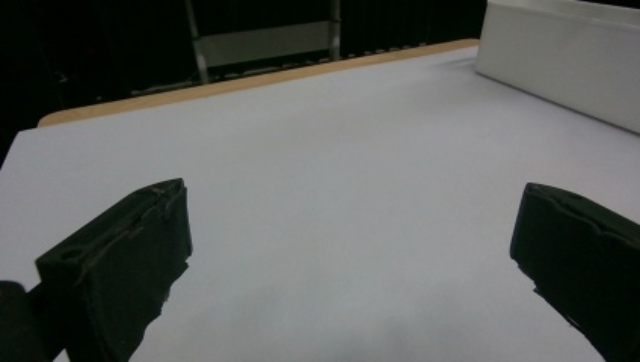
Seen from the camera, which is farther off, the spot at <295, 213> or the spot at <411, 300>? Answer in a sentence.
Of the two, the spot at <295, 213> and the spot at <411, 300>, the farther is the spot at <295, 213>.
distance from camera to the spot at <577, 305>? Answer in a sentence.
Relative to the camera, the spot at <577, 305> sits at a depth of 7.3 cm.
Is the spot at <272, 315> less than 10 cm away from where the picture was taken?
no
